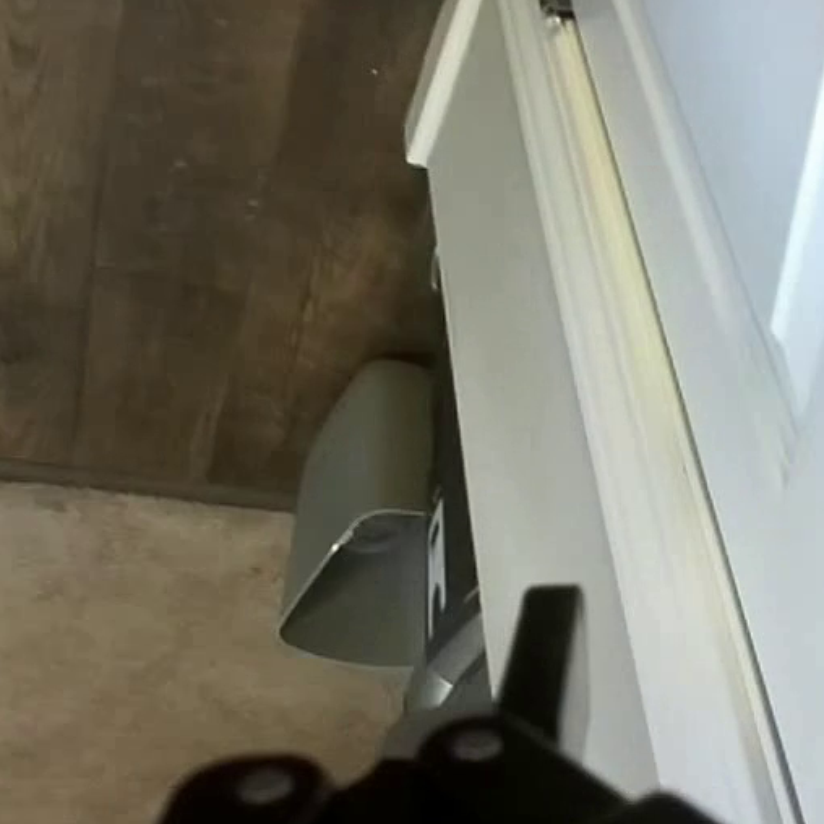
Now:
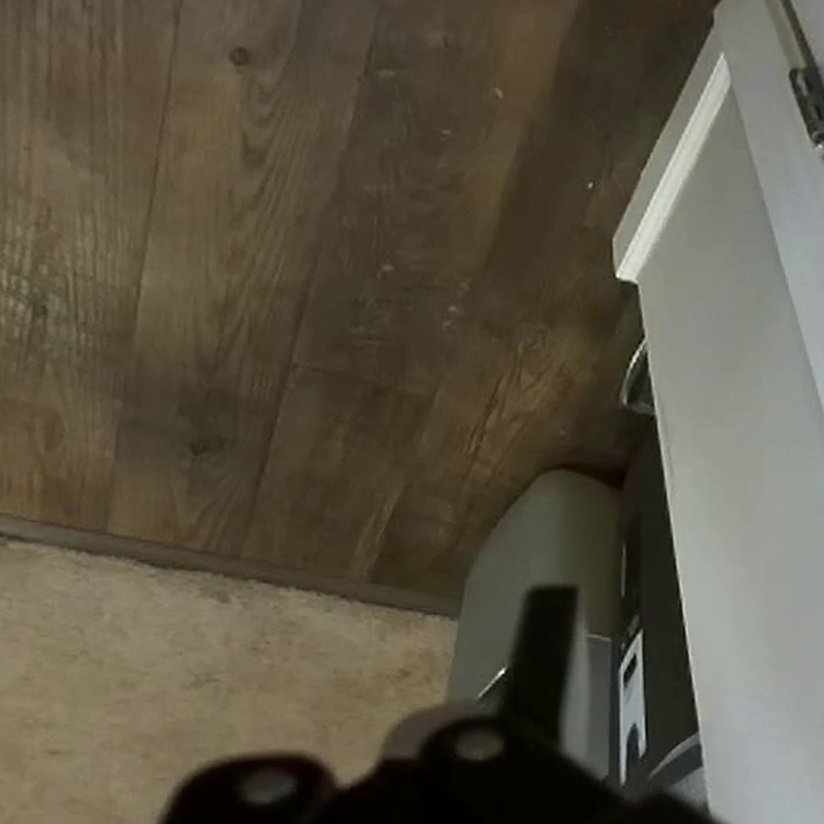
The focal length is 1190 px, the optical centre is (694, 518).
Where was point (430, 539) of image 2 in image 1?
[262, 436]
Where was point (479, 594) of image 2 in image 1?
[313, 485]
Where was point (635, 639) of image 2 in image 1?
[437, 507]
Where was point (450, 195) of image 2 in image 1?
[233, 87]
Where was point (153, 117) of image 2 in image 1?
out of view
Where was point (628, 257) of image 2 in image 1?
[416, 142]
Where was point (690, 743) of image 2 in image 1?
[476, 592]
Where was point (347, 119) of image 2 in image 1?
[116, 13]
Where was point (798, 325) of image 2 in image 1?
[536, 193]
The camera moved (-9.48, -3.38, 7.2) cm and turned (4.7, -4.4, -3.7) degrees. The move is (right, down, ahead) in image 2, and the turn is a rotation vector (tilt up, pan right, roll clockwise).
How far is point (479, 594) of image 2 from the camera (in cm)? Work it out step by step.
Same point in image 1: (313, 485)
Lens distortion: small
With the camera's turn undone = (313, 485) rotated by (-4.7, 4.4, 3.7) degrees = (411, 561)
Shift in x = 411 - 479 = -68 px
Pixels from centre = 411 - 694 = -283 px
Depth = (focal length * move right - pixels from centre * move ahead) / shift = (1190 * (-9.48) - (-283) * 7.2) / (-68) = (-11281.2 - (-2037.6)) / (-68) = -9243.6 / (-68) = 135.9 cm
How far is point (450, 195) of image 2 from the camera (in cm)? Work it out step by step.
Same point in image 1: (233, 87)
Lens distortion: small
With the camera's turn undone = (233, 87) rotated by (-4.7, 4.4, 3.7) degrees = (370, 179)
Shift in x = 370 - 450 = -80 px
Pixels from centre = 370 - 694 = -324 px
Depth = (focal length * move right - pixels from centre * move ahead) / shift = (1190 * (-9.48) - (-324) * 7.2) / (-80) = (-11281.2 - (-2332.8)) / (-80) = -8948.4 / (-80) = 111.9 cm
